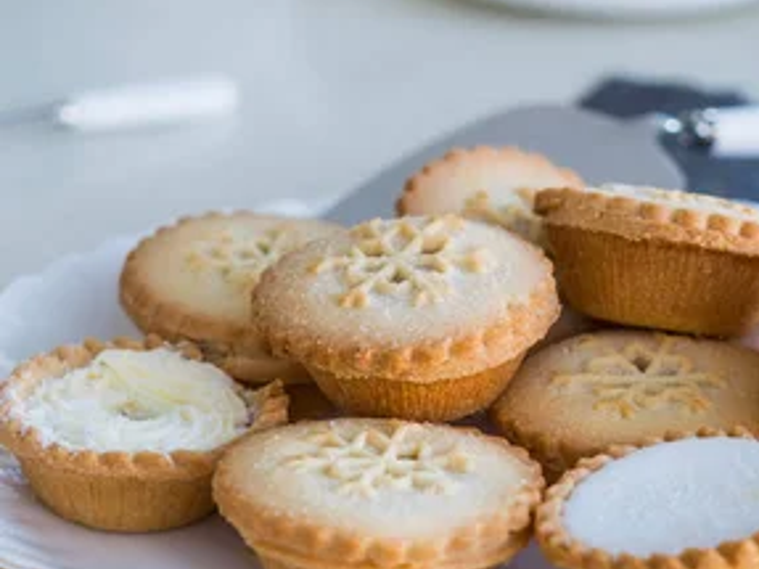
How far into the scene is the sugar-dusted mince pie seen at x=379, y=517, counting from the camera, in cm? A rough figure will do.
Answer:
69 cm.
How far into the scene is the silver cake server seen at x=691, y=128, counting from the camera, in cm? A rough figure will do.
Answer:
91 cm.
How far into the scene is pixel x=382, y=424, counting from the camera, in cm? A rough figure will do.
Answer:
71 cm.
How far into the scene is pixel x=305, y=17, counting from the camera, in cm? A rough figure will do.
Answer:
108 cm.
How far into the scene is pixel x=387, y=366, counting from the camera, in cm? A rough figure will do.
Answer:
72 cm.
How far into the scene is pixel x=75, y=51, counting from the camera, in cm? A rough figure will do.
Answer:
105 cm.
